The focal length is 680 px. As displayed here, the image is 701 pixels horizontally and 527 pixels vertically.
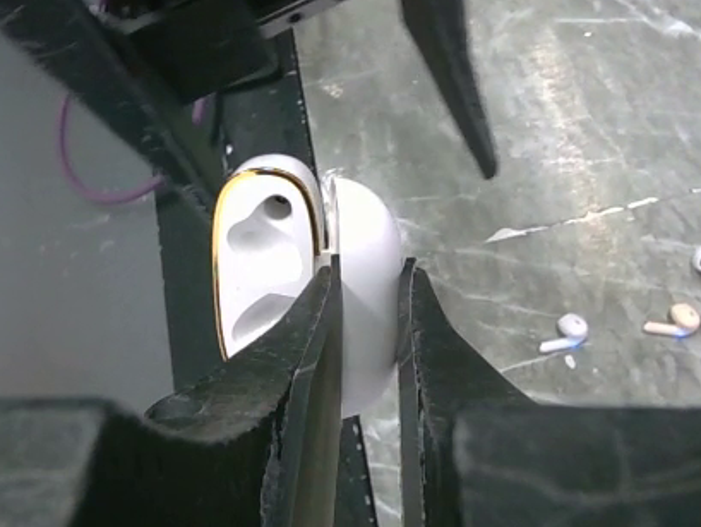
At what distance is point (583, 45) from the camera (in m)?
0.440

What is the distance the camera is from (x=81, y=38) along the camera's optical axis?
0.184 metres

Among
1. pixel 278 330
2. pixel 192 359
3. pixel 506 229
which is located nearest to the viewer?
pixel 278 330

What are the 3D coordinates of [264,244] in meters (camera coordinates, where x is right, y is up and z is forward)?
(-0.018, 0.004, 0.148)

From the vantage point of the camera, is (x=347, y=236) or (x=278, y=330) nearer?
(x=278, y=330)

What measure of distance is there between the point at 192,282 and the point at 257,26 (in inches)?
10.52

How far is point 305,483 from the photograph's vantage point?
86mm

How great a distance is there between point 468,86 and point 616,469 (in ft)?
0.629

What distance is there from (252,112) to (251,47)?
0.253 m

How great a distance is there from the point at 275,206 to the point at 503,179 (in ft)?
1.029

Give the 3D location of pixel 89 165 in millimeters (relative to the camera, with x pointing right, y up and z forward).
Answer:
(-194, 74, 511)

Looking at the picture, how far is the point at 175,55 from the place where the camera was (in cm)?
22.9

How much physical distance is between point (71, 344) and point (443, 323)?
433 millimetres

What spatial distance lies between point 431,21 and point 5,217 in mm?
427

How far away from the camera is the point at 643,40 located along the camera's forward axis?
43.0cm

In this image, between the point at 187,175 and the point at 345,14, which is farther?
the point at 345,14

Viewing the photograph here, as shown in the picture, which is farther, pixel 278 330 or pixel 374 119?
pixel 374 119

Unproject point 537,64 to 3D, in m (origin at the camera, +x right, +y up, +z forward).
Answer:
(0.128, 0.136, 0.446)

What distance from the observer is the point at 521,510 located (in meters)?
0.031

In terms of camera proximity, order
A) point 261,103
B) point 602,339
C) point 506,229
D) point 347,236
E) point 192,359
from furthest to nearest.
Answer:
point 261,103, point 192,359, point 506,229, point 602,339, point 347,236

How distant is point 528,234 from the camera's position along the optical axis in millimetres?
425

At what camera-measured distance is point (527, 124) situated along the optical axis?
43.9cm

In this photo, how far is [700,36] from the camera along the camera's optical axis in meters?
0.421
